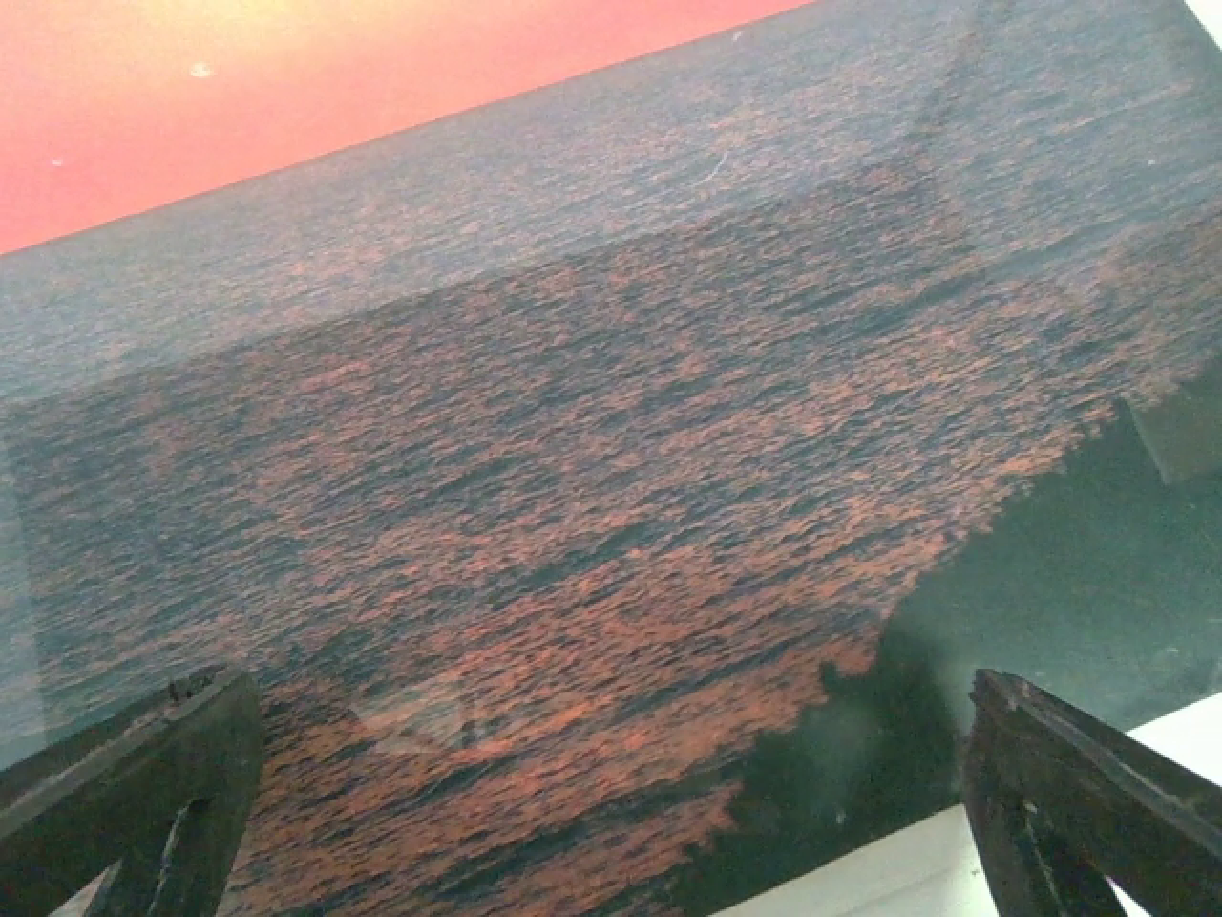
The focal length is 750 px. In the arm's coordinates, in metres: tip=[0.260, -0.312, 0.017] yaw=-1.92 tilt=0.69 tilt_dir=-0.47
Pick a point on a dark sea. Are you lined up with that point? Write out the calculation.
Dark sea: pixel (541, 421)
Where the gripper would land if lowered vertically: (602, 709)
Gap right in the image: about -0.010 m
Gap up in the image: about 0.042 m
Image right, in the arm's axes = (cos(yaw), sin(yaw)) = (cos(-1.92), sin(-1.92)) = (-0.342, -0.940)
Image up, in the arm's axes = (-sin(yaw), cos(yaw)) = (0.940, -0.342)
Move = gap right * image right + gap up * image up = -0.010 * (-0.342, -0.940) + 0.042 * (0.940, -0.342) = (0.043, -0.005) m
New position = tip + move = (0.260, -0.312) + (0.043, -0.005) = (0.303, -0.317) m
Length of the move = sqrt(0.043^2 + (-0.005)^2) = 0.043 m
Lined up (within 0.02 m)? 0.043 >= 0.02, so no
